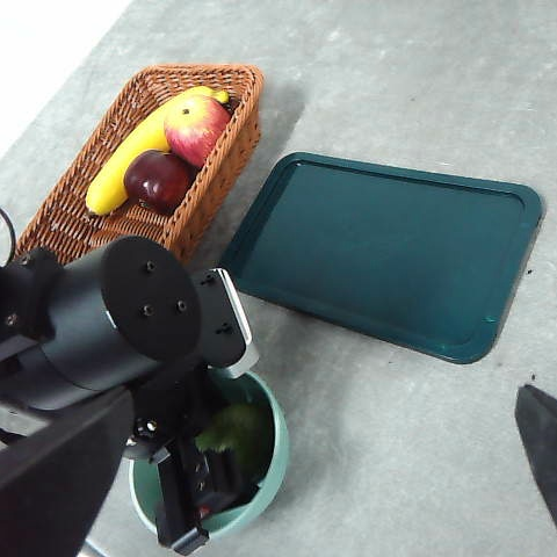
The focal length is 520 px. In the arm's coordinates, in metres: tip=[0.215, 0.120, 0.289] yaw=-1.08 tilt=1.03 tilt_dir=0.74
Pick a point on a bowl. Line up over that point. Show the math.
Bowl: at (274, 460)
Spot straight below the gripper: (484, 551)
Error right in the picture ≈ -0.112 m
Error up in the picture ≈ 0.047 m
Picture right, in the arm's axes = (cos(yaw), sin(yaw)) = (cos(-1.08), sin(-1.08)) = (0.471, -0.882)
Picture up, in the arm's axes = (-sin(yaw), cos(yaw)) = (0.882, 0.471)
Move = error right * picture right + error up * picture up = -0.112 * (0.471, -0.882) + 0.047 * (0.882, 0.471) = (-0.011, 0.121) m
New position = tip + move = (0.215, 0.120) + (-0.011, 0.121) = (0.204, 0.241) m
Distance to move = sqrt((-0.011)^2 + 0.121^2) = 0.121 m
Lined up before the move (within 0.02 m)? 0.121 >= 0.02, so no
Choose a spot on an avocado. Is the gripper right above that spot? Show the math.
Avocado: at (239, 427)
Spot straight below the gripper: (484, 551)
Error right in the picture ≈ -0.140 m
Error up in the picture ≈ 0.071 m
Picture right, in the arm's axes = (cos(yaw), sin(yaw)) = (cos(-1.08), sin(-1.08)) = (0.471, -0.882)
Picture up, in the arm's axes = (-sin(yaw), cos(yaw)) = (0.882, 0.471)
Move = error right * picture right + error up * picture up = -0.140 * (0.471, -0.882) + 0.071 * (0.882, 0.471) = (-0.003, 0.157) m
New position = tip + move = (0.215, 0.120) + (-0.003, 0.157) = (0.212, 0.277) m
Distance to move = sqrt((-0.003)^2 + 0.157^2) = 0.157 m
Lined up (within 0.02 m)? 0.157 >= 0.02, so no
